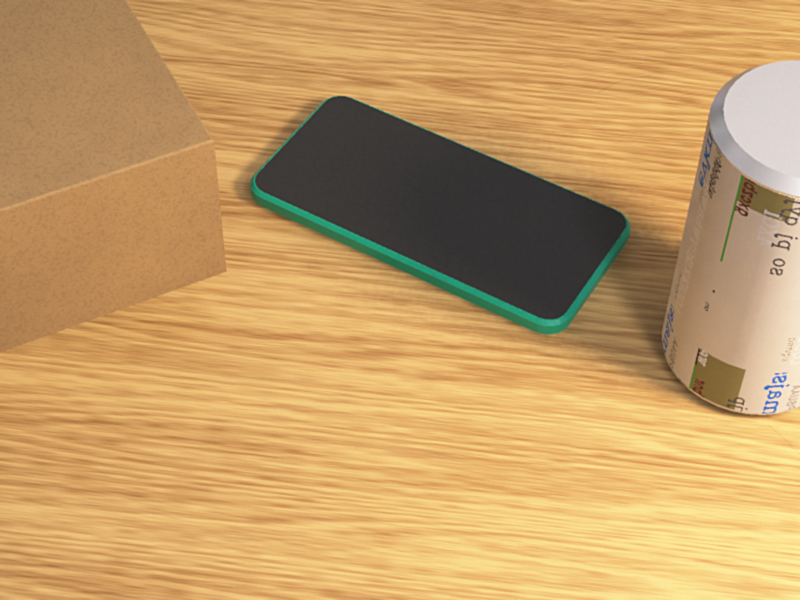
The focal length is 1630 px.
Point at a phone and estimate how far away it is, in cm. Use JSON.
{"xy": [443, 213], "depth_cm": 66.2}
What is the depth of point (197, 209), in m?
0.62
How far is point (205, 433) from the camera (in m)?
0.60
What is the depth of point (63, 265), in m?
0.60
